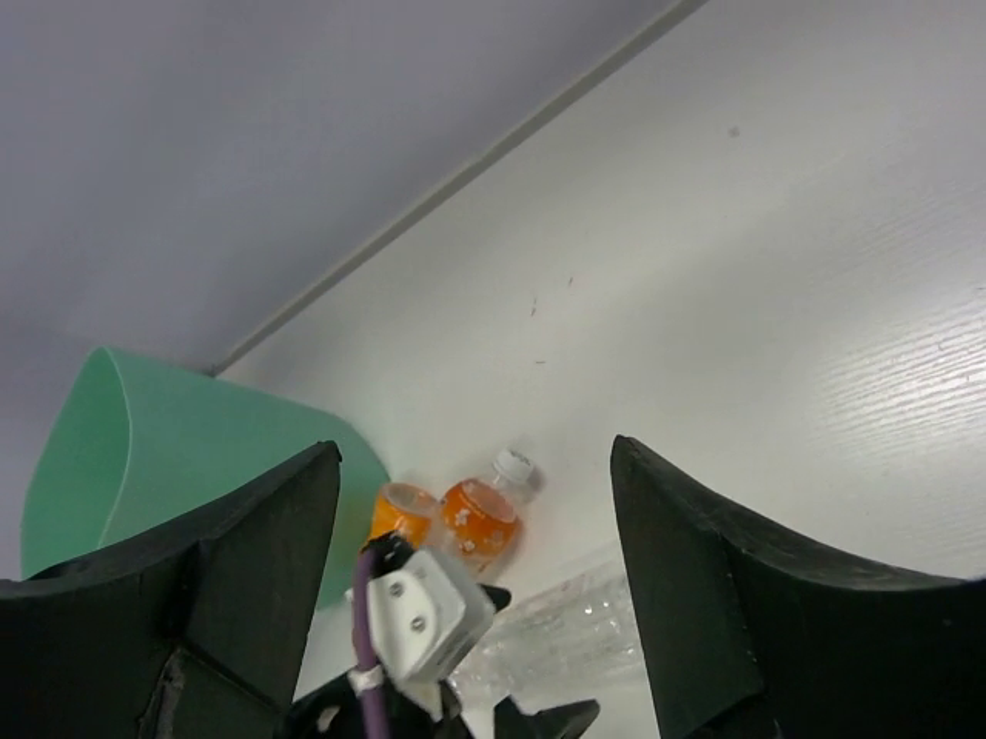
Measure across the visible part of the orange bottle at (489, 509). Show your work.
Actual span: about 6.1 cm
Endpoints: (455, 485), (517, 528)
Span in pixels = sqrt((517 - 455)^2 + (528 - 485)^2) = 75 px
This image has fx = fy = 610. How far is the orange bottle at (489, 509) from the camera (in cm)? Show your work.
Depth = focal length * actual span / span in pixels = 610 * 6.1 / 75 = 49.6 cm
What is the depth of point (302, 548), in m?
0.121
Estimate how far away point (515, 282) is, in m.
0.580
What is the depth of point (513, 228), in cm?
60.1
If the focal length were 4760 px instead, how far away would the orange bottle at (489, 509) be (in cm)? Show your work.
Depth = focal length * actual span / span in pixels = 4760 * 6.1 / 75 = 387.1 cm
